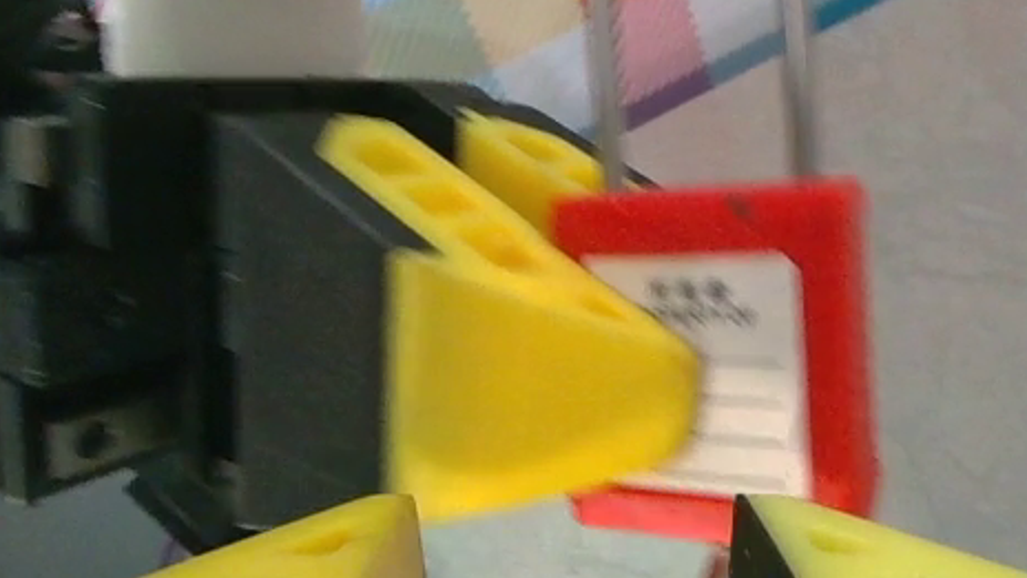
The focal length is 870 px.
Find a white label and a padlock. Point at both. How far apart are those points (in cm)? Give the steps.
White label: pixel (733, 304), depth ≈ 10.5 cm
Padlock: pixel (753, 266), depth ≈ 10.3 cm
Offset in the image plane ≈ 0.5 cm
Depth offset = 10.5 - 10.3 = 0.2 cm
Straight-line distance = √(offset in the image plane² + depth offset²) = √(0.5² + 0.2²) = 0.5 cm
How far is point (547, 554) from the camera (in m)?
0.42
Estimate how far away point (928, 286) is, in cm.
46.8
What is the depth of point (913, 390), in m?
0.42
